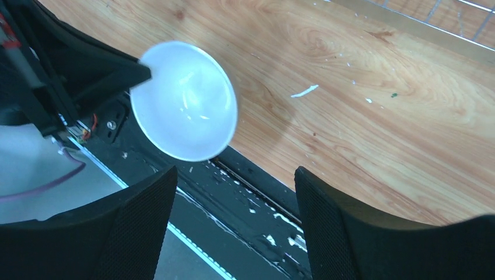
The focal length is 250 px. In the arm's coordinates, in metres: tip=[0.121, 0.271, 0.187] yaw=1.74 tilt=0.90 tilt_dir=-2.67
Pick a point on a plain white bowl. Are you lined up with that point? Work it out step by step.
Plain white bowl: pixel (184, 101)
Going straight down, the gripper lands at: (289, 151)
Offset right in the image: about -0.104 m
Offset up in the image: about 0.056 m
Image right, in the arm's axes = (cos(yaw), sin(yaw)) = (cos(1.74), sin(1.74)) = (-0.168, 0.986)
Image up, in the arm's axes = (-sin(yaw), cos(yaw)) = (-0.986, -0.168)
Move = offset right * image right + offset up * image up = -0.104 * (-0.168, 0.986) + 0.056 * (-0.986, -0.168) = (-0.038, -0.112) m
Goal = tip + move = (0.121, 0.271) + (-0.038, -0.112) = (0.083, 0.159) m
Length of the move = sqrt((-0.038)^2 + (-0.112)^2) = 0.118 m
Lined up (within 0.02 m)? 0.118 >= 0.02, so no
